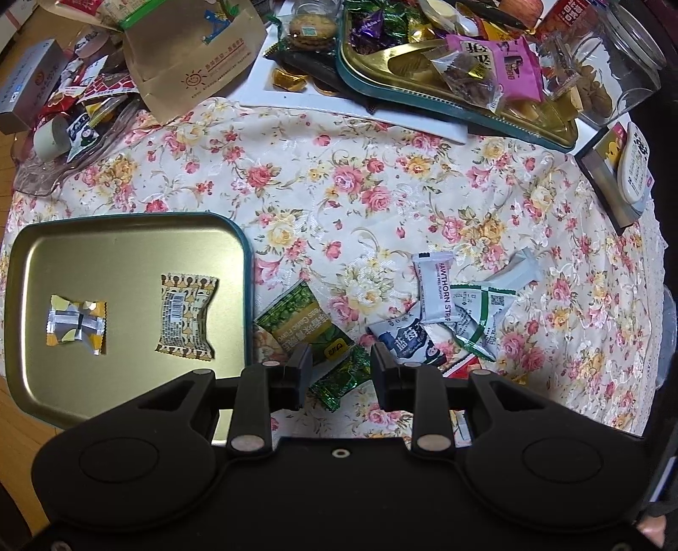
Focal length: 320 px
Prompt: Not the pixel distance, the real one: how far is the spot at pixel (443, 290) from the spot at pixel (572, 244)? Give it in cm. Digits only.
Response: 18.6

Prompt: Checking: how far is the spot at pixel (443, 290) from my camera right now? Give it in cm. Digits only.
Response: 24.7

Prompt: Give me the range from the camera to the spot at pixel (554, 66). Give it in cm. Digits only.
Response: 25.4

Prompt: What's the camera depth reading for the spot at pixel (549, 49)? Give it in cm. Digits only.
Response: 26.2

Prompt: Depth reading at the spot at pixel (572, 244)? Give it in cm. Digits only.
Response: 28.5

Prompt: Checking: how far is the spot at pixel (574, 209) from my camera right now? Give it in cm. Digits only.
Response: 28.5

Prompt: I need the actual distance from the spot at pixel (515, 160) to the spot at pixel (574, 209), not the on-screen one. Give it in cm. Digits only.
Response: 10.0

